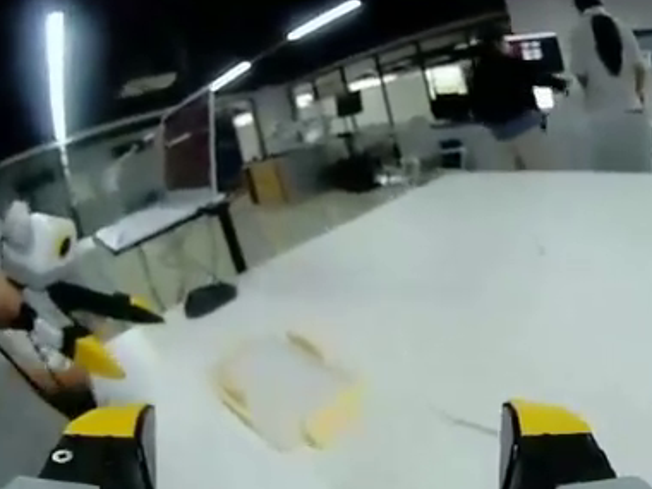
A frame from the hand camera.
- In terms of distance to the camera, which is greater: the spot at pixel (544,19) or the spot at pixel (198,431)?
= spot at pixel (544,19)
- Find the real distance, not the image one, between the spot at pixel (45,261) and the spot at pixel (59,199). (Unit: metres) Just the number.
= 5.35
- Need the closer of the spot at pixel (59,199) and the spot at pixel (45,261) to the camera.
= spot at pixel (45,261)
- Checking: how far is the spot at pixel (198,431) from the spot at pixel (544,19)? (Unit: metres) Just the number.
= 5.56
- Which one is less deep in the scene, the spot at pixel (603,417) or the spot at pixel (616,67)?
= spot at pixel (603,417)
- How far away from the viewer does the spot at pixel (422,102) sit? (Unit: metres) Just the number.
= 4.66
